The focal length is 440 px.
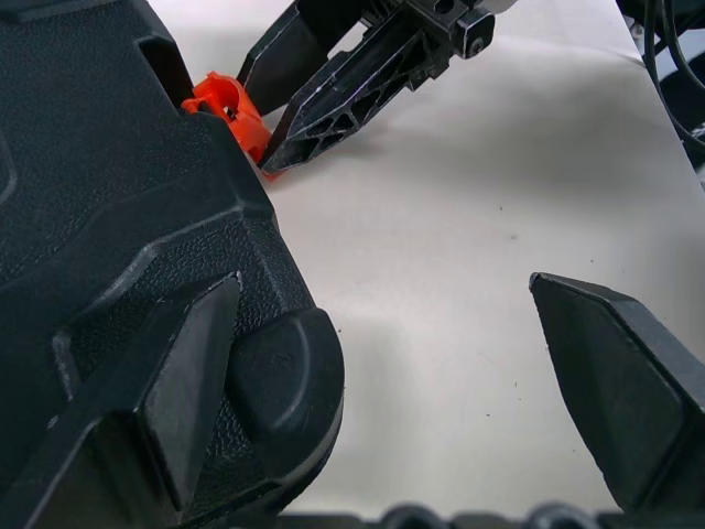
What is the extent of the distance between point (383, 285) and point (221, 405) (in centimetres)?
8.5

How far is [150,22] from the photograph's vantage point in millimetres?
145

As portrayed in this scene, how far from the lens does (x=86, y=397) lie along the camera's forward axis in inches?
2.37

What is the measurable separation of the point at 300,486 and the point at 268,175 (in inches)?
4.68

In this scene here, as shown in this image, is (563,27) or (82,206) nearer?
(82,206)

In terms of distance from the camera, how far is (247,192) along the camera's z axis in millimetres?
118

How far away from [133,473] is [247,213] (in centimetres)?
6.8

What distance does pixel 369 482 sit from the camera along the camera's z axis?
13.0 cm

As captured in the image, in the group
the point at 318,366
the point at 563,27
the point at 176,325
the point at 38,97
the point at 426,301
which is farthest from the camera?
the point at 563,27

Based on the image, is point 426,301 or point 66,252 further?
point 426,301

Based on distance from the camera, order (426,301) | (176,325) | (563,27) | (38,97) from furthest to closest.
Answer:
(563,27)
(426,301)
(38,97)
(176,325)

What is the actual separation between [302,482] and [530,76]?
0.739ft

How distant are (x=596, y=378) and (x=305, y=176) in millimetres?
132

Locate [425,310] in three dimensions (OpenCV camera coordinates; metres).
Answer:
(0.027, 0.016, 0.160)

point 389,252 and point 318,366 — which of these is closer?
point 318,366

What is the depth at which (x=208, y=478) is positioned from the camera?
0.083m

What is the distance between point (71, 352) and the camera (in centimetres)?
9.3

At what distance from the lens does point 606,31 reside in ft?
0.857

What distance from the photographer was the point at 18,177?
0.112 m

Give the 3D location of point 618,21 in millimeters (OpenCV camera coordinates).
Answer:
(165, -152, 268)

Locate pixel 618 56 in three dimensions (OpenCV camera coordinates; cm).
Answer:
(15.5, -12.2, 25.1)

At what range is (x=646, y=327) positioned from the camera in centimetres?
7.0
